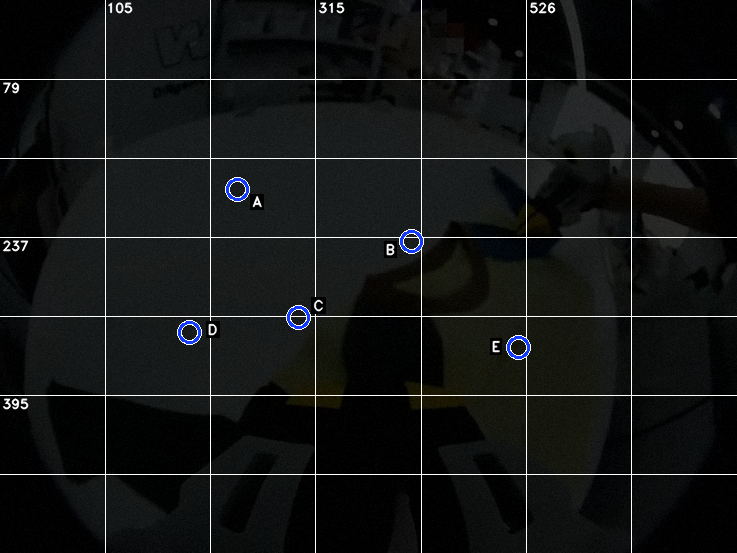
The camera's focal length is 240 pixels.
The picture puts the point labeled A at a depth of 26.1 centimeters.
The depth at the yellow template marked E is 17.3 centimeters.
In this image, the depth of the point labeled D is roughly 13.2 centimeters.
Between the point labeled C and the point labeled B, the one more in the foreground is the point labeled C.
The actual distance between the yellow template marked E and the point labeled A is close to 34.9 centimeters.
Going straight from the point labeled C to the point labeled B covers 13.8 centimeters.
